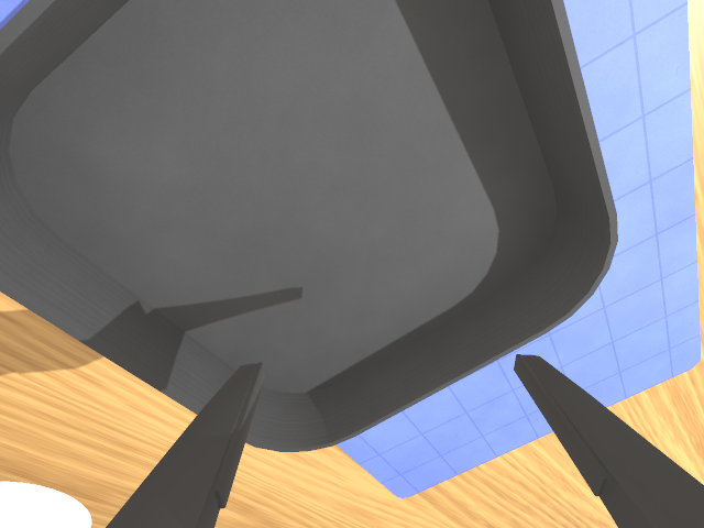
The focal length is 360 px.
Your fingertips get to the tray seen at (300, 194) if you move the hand 0.031 m left, 0.037 m up and 0.061 m forward.
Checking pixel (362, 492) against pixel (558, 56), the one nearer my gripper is pixel (558, 56).
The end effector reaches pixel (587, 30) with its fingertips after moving 0.076 m right, 0.095 m up and 0.069 m forward.
